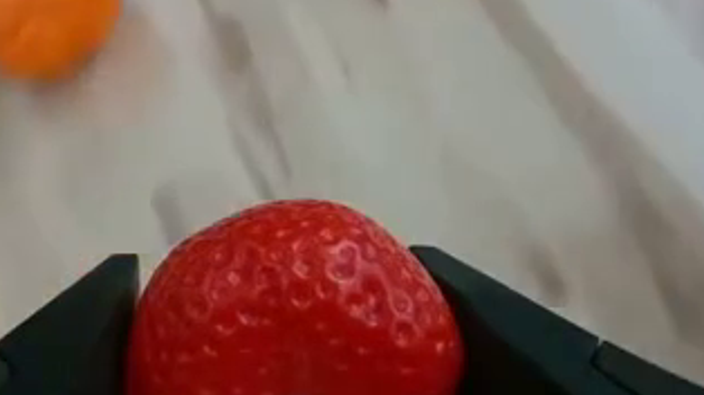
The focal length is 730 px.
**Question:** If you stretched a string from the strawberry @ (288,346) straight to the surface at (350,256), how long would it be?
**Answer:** 1.3cm.

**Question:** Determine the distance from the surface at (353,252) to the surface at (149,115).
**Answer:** 25.4cm.

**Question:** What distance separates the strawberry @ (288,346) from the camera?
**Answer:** 8.0cm.

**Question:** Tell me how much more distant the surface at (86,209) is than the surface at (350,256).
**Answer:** 22.3cm.

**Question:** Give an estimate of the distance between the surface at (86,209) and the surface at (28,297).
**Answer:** 4.5cm.

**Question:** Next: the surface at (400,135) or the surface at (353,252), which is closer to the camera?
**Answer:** The surface at (353,252).

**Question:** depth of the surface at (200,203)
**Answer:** 30.6cm.

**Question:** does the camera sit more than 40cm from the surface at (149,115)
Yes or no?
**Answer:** No.

